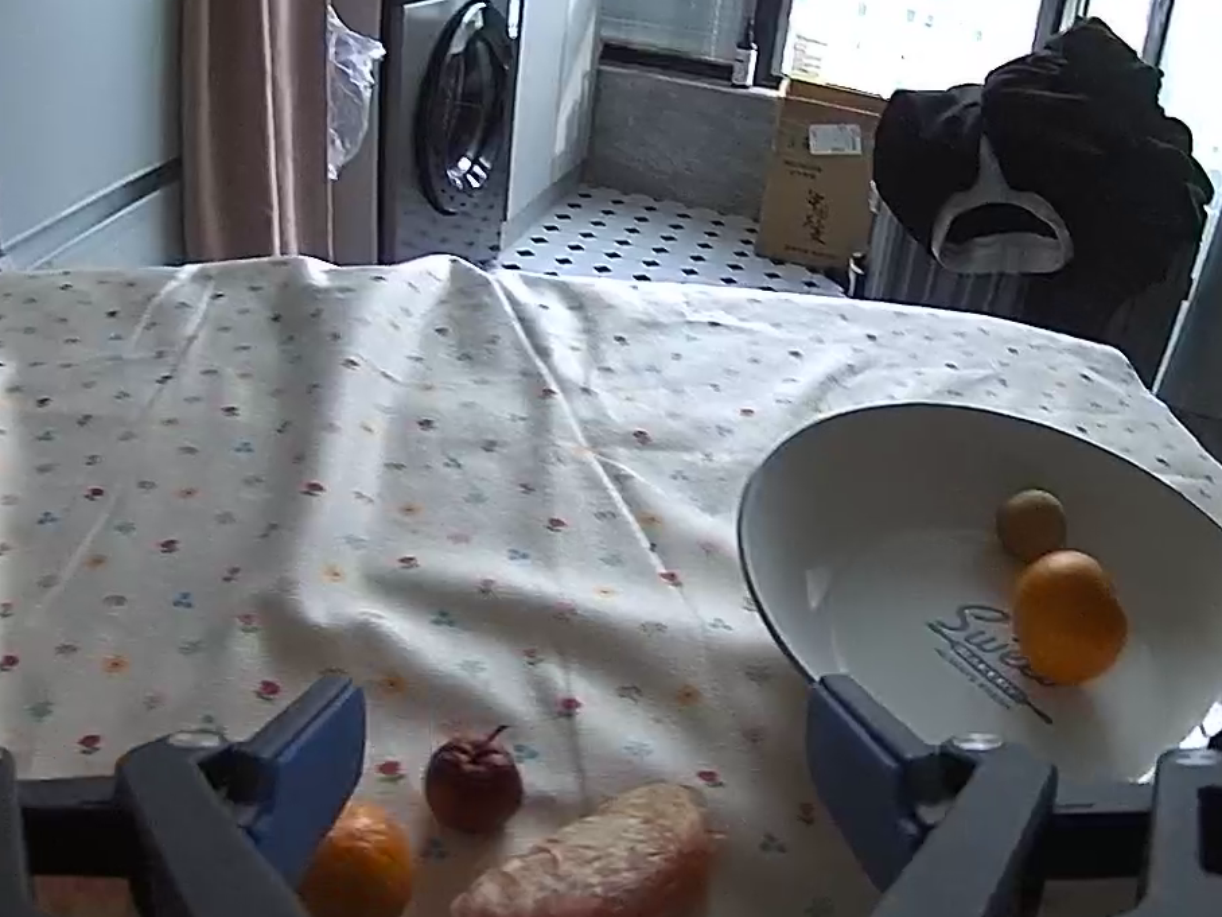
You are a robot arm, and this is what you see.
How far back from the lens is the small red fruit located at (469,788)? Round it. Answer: Somewhere near 24 centimeters.
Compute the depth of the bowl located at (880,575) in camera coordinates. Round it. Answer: Somewhere near 34 centimeters.
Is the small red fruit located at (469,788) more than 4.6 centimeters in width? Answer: Nope
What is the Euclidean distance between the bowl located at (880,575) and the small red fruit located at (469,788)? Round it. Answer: Straight line: 17 centimeters.
